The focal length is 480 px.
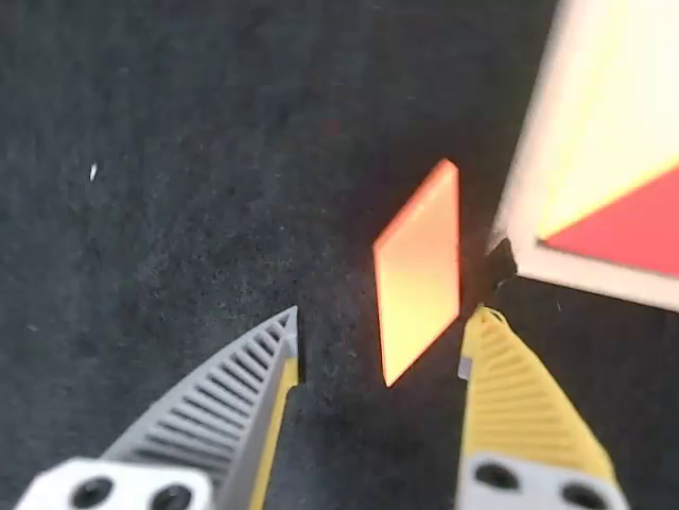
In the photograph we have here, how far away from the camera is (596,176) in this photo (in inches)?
5.68

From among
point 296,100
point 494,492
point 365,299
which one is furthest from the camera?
point 365,299

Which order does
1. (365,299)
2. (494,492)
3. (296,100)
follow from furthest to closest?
(365,299) → (296,100) → (494,492)

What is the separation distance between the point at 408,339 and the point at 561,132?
76 mm

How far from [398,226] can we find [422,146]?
2.5 centimetres

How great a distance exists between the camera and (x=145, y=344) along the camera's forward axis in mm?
164

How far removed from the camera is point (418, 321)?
150mm

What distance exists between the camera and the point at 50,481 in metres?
0.070

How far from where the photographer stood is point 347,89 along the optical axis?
13.8 cm

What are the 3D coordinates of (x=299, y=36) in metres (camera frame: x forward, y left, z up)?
(0.133, 0.008, 0.058)

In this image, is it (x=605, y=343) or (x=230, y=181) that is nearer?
(x=230, y=181)

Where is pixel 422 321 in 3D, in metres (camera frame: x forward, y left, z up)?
(0.150, -0.029, -0.022)

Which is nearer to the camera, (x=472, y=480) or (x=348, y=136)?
(x=472, y=480)

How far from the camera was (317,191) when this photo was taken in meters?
0.148

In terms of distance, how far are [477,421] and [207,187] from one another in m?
0.100

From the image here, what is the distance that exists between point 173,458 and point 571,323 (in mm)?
137

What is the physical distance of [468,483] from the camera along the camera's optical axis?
72 millimetres

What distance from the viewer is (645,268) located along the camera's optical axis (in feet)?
0.503

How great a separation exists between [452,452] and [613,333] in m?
0.071

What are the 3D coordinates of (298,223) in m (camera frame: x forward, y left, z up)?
(0.151, 0.009, 0.008)

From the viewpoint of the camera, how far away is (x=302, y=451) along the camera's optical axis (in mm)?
180

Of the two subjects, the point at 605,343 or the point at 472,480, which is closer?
the point at 472,480

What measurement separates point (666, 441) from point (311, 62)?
0.616 feet
